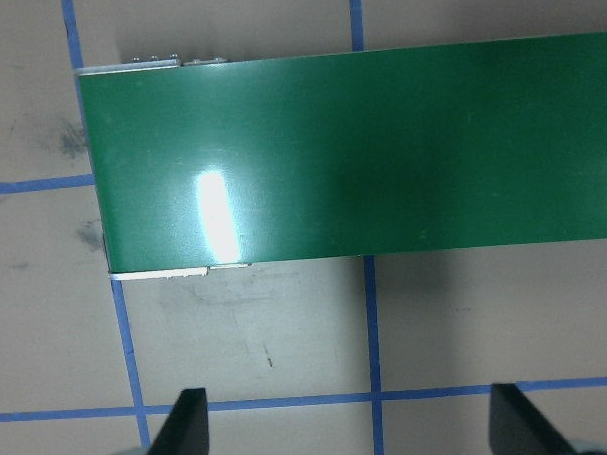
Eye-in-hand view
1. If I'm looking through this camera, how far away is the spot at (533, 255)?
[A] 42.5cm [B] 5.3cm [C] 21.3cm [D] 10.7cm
[A]
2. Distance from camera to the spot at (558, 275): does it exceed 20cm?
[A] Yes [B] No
[A]
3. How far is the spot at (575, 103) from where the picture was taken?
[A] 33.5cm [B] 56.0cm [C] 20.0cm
[A]
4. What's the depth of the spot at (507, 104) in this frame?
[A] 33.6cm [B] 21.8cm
[A]
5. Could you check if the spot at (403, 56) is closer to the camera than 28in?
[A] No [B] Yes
[B]
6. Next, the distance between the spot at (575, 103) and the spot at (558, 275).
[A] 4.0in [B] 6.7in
[B]
